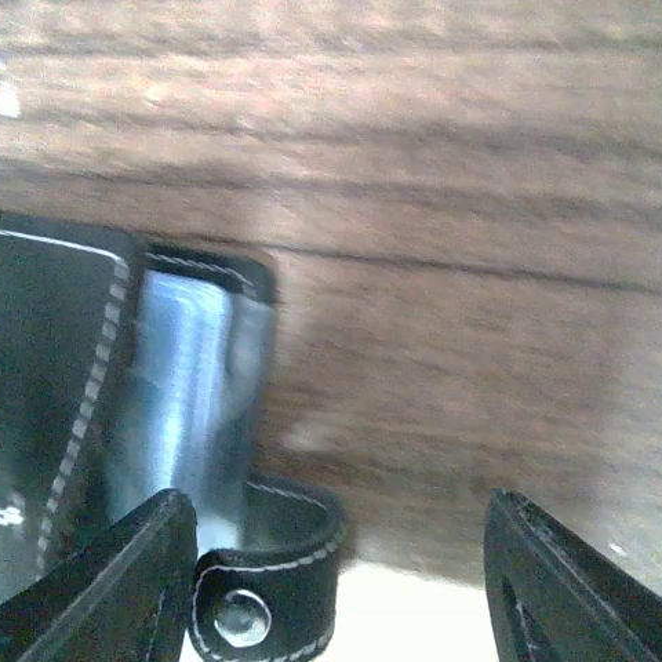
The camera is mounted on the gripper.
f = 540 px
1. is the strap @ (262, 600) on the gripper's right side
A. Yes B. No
B
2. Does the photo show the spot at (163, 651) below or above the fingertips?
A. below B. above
A
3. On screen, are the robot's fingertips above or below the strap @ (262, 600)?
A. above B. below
A
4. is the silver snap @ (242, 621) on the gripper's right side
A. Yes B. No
B
